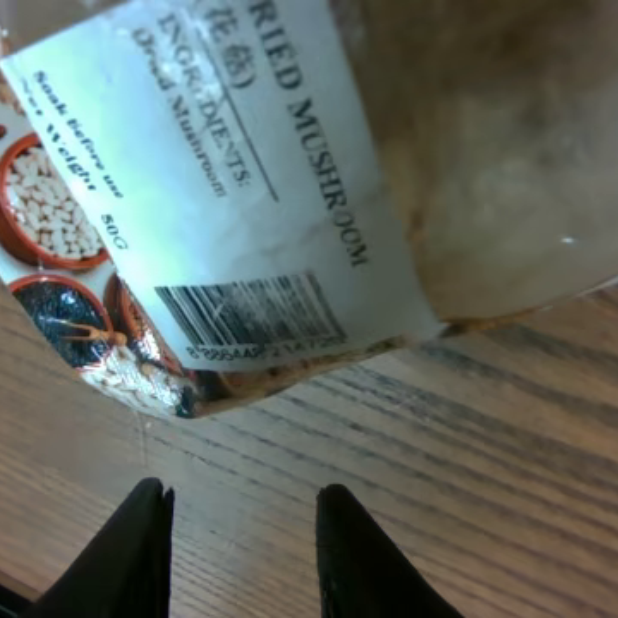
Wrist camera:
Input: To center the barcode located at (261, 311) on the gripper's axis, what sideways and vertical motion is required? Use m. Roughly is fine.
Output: 0.00 m right; 0.04 m up
